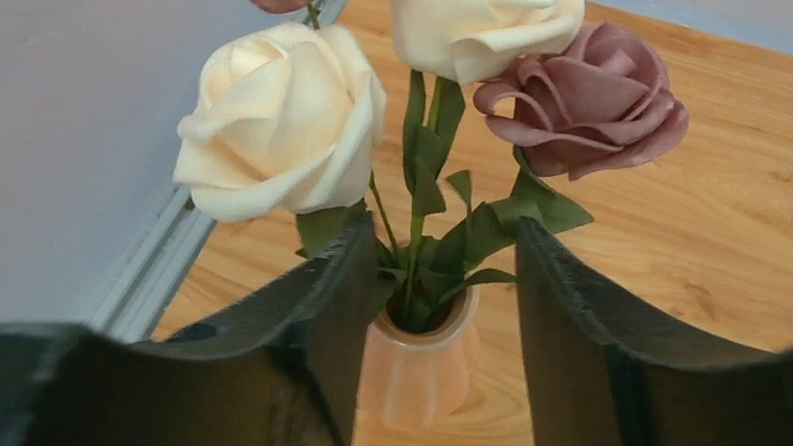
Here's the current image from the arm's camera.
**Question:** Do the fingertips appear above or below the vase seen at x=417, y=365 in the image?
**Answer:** above

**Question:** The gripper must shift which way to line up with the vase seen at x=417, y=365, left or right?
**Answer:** left

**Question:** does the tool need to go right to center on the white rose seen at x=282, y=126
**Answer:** no

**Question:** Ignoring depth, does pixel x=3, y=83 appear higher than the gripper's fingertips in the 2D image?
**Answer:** yes

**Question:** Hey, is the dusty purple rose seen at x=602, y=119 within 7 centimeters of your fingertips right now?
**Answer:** yes

